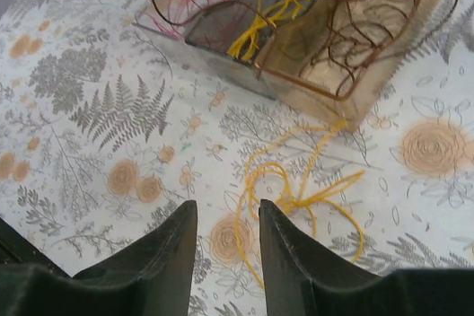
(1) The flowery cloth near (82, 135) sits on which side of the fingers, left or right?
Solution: Left
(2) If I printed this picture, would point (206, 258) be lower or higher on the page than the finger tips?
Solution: Lower
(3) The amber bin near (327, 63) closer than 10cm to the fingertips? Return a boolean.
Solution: False
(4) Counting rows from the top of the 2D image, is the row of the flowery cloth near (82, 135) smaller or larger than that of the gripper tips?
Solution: Smaller
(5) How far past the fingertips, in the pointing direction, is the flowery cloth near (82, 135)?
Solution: 0.220m
